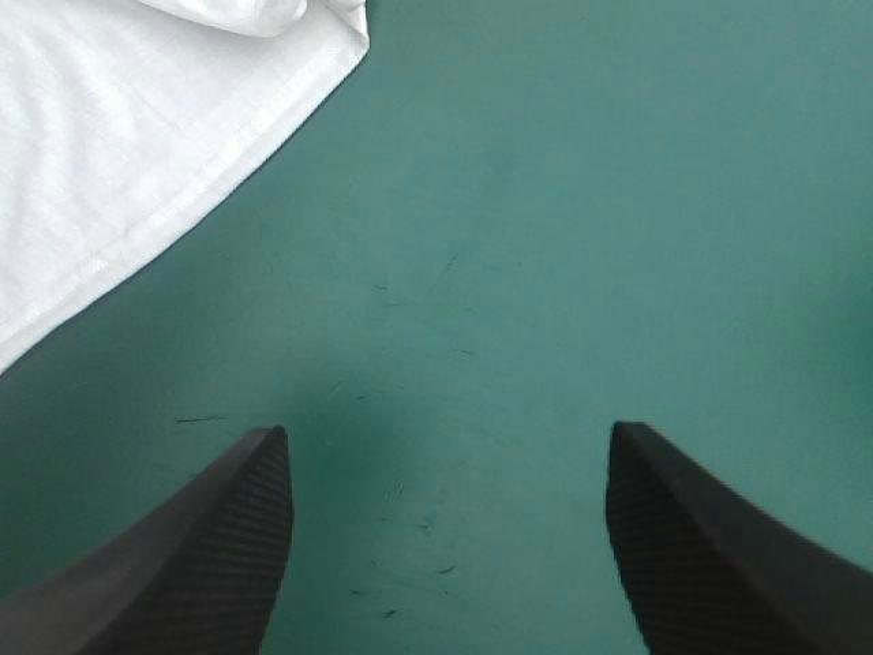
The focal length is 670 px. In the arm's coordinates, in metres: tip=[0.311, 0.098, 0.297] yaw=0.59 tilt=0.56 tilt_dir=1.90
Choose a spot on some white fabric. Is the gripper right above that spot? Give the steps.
White fabric: pixel (141, 109)
Where the gripper would land: (366, 438)
Gap right in the picture ≈ -0.116 m
Gap up in the picture ≈ 0.158 m
Picture right, in the arm's axes = (cos(yaw), sin(yaw)) = (cos(0.59), sin(0.59)) = (0.831, 0.556)
Picture up, in the arm's axes = (-sin(yaw), cos(yaw)) = (-0.556, 0.831)
Move = gap right × picture right + gap up × picture up = -0.116 × (0.831, 0.556) + 0.158 × (-0.556, 0.831) = (-0.184, 0.067) m
Target = tip + move = (0.311, 0.098) + (-0.184, 0.067) = (0.127, 0.165) m
Distance to move = √((-0.184)² + 0.067²) = 0.196 m
Lined up (within 0.02 m)? 0.196 ≥ 0.02, so no
